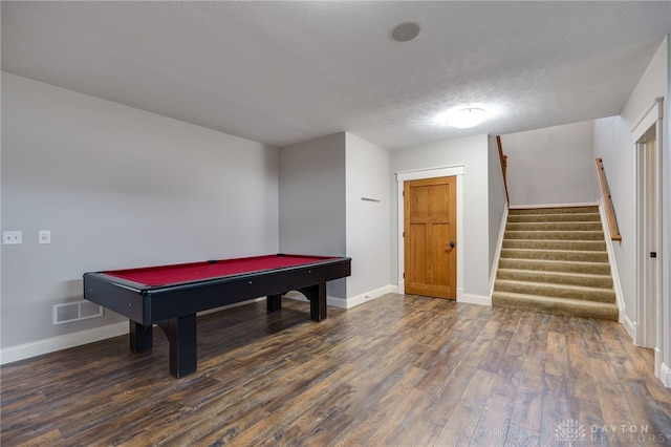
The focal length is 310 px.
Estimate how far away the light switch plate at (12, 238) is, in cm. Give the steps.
Opposite edges: (2, 237), (22, 237)
Actual span ≈ 17.4 cm
Apparent span = 22 - 2 = 20 px
Depth = focal length × actual span / apparent span = 310 × 17.4 / 20 = 269.7 cm
